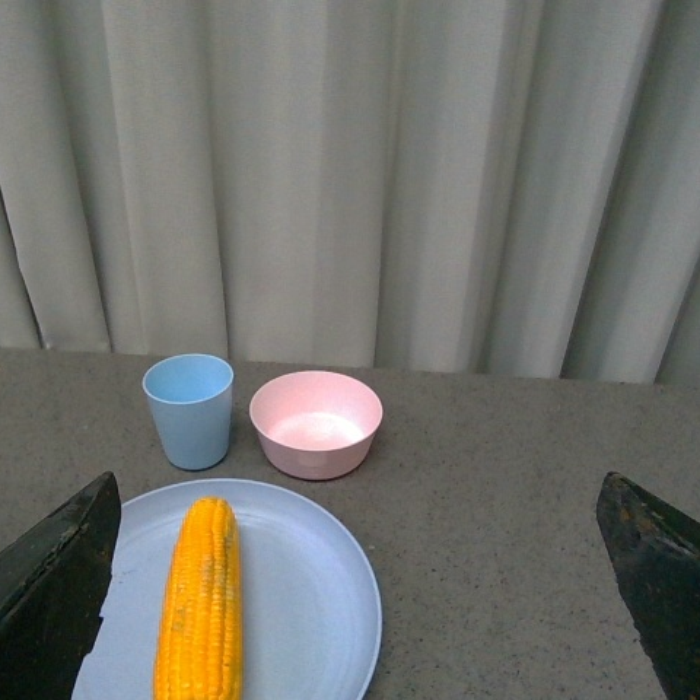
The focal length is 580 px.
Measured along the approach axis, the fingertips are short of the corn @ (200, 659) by 10.5 centimeters.
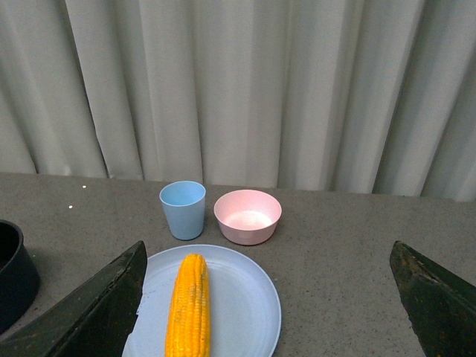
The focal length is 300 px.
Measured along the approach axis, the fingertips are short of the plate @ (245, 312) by 17.2 centimeters.
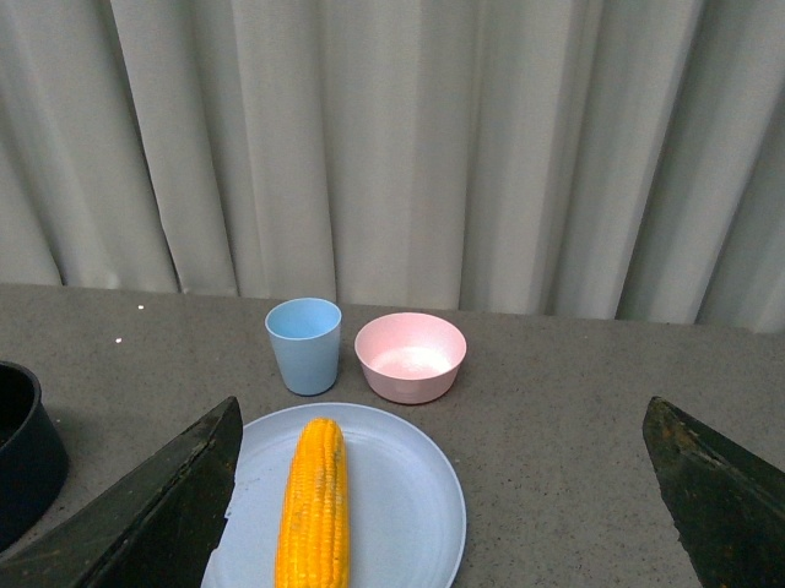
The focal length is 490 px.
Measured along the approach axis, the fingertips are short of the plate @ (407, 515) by 17.2 centimeters.
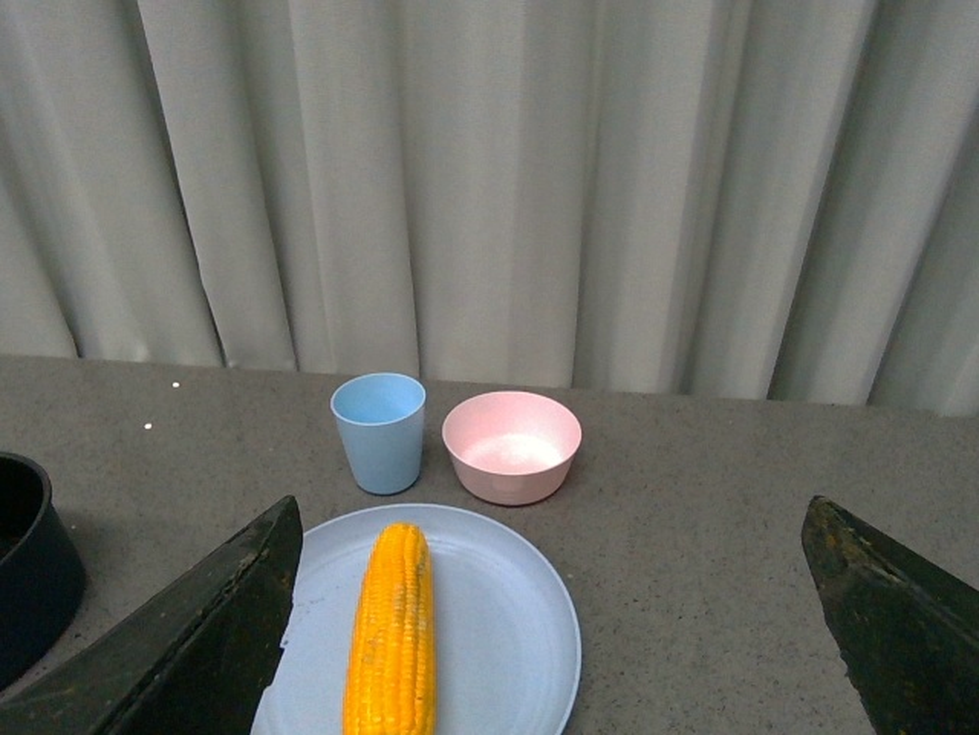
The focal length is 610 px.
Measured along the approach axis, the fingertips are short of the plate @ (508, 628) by 18.3 centimeters.
